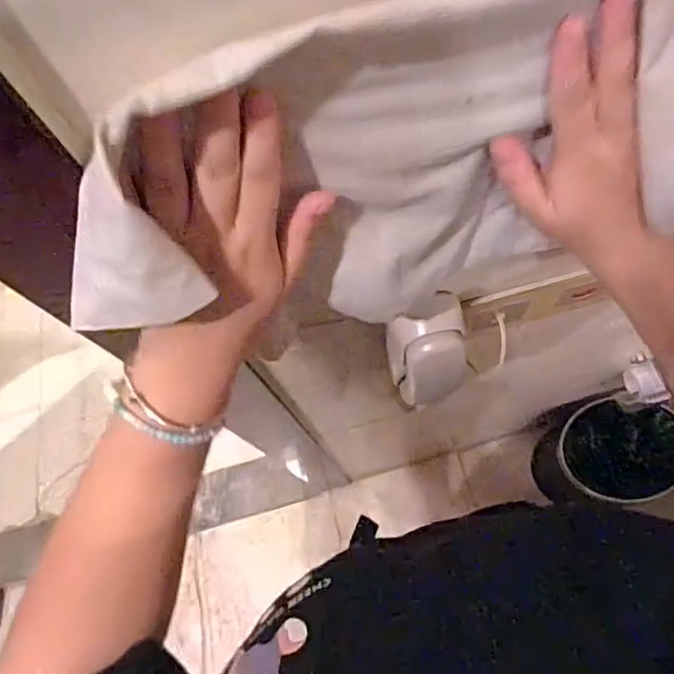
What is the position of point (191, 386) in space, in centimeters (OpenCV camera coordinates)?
(-7.0, 2.1, 28.8)

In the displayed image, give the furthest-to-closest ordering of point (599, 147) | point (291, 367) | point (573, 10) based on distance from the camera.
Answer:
point (291, 367) > point (599, 147) > point (573, 10)

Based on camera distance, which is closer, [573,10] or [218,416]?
[573,10]

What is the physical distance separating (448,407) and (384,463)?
0.210m

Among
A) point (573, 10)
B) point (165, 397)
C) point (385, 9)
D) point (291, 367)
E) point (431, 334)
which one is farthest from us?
point (291, 367)

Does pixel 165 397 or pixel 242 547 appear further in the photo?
pixel 242 547

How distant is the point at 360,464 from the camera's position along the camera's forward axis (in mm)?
1470

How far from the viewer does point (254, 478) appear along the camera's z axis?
5.075 feet

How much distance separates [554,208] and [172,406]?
21.5 cm

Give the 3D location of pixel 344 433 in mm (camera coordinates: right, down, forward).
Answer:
(23, 219, 1469)

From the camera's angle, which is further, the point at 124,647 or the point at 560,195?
the point at 124,647

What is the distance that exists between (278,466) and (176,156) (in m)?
1.376

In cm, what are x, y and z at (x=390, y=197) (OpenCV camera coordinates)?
(2.8, -7.3, 28.1)

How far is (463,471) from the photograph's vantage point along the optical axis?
57.92 inches

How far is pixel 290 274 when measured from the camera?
280mm

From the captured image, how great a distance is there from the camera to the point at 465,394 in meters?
1.477

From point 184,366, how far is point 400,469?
1.253 meters

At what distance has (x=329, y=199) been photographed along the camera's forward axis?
265 millimetres

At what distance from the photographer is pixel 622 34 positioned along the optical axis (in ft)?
0.686

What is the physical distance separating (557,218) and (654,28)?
103 mm

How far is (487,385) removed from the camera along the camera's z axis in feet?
4.816

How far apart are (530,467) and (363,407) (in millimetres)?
423

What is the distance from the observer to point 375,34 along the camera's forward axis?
0.620 feet
